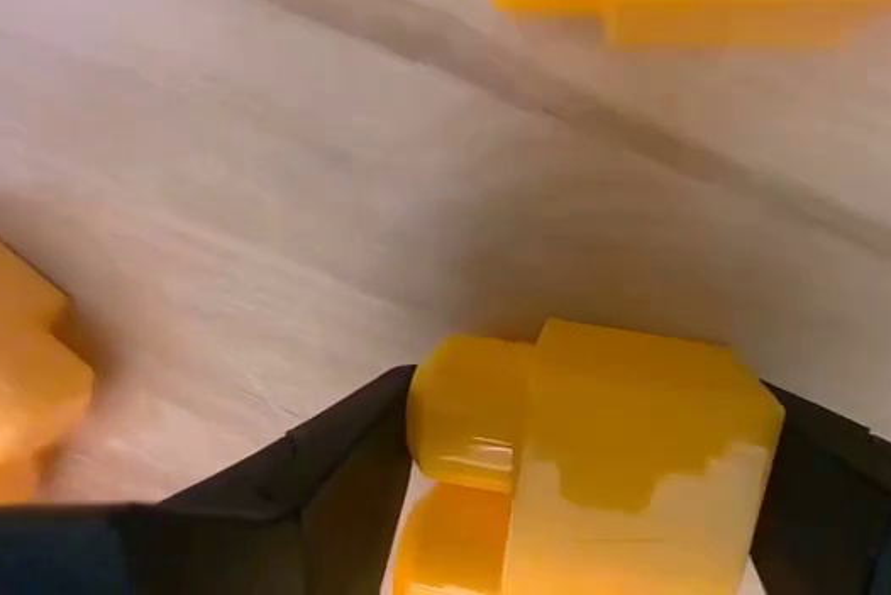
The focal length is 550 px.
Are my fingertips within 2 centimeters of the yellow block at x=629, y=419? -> No
